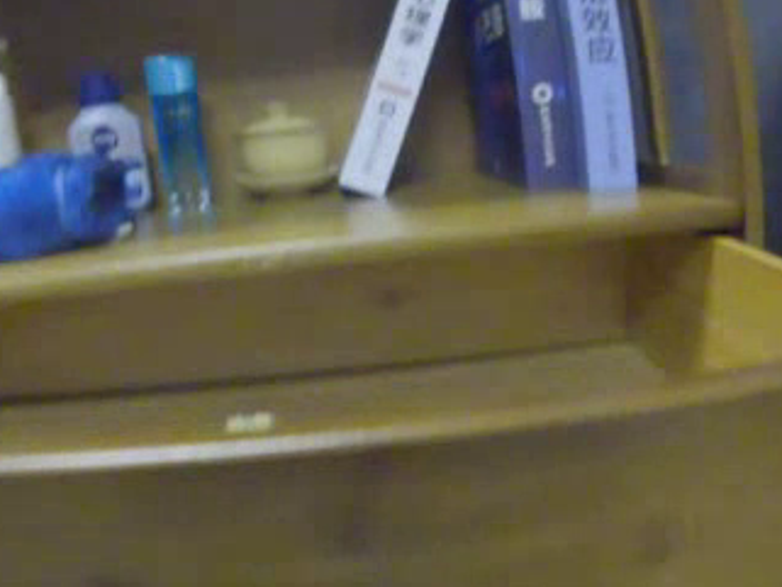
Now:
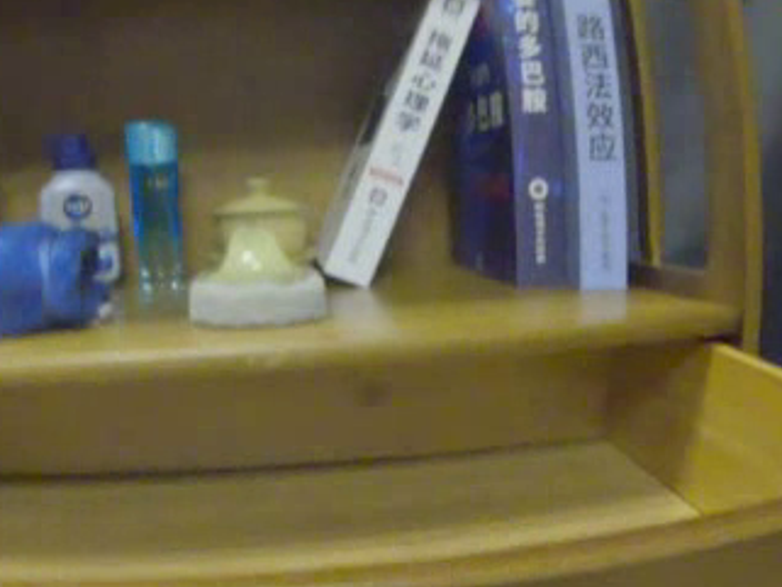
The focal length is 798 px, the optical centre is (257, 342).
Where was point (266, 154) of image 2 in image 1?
[284, 80]
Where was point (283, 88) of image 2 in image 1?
[298, 18]
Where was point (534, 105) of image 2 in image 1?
[532, 14]
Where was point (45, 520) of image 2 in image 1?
[78, 431]
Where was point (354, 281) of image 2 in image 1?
[368, 191]
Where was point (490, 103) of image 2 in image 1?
[492, 15]
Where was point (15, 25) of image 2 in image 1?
out of view
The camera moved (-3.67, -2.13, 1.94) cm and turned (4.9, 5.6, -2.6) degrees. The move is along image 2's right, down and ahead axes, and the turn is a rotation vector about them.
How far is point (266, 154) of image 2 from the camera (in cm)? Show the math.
Same point in image 1: (284, 80)
Lens distortion: too large to triangulate
Depth ≈ 69.1 cm
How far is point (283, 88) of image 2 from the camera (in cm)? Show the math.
Same point in image 1: (298, 18)
Lens distortion: too large to triangulate
Depth ≈ 68.1 cm
